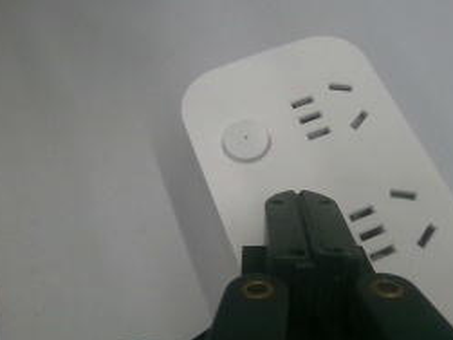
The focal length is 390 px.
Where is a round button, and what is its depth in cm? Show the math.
Position in the image: (246, 141)
Edges: (222, 141), (269, 141)
Size in pixels = 269 − 222 = 47 px
Real size ≈ 1.5 cm
Distance from the camera = focal length × real size ÷ size in pixels = 390 × 1.5 ÷ 47 = 12.4 cm
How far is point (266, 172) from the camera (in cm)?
12.1
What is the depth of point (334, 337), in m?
0.074
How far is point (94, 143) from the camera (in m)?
0.162
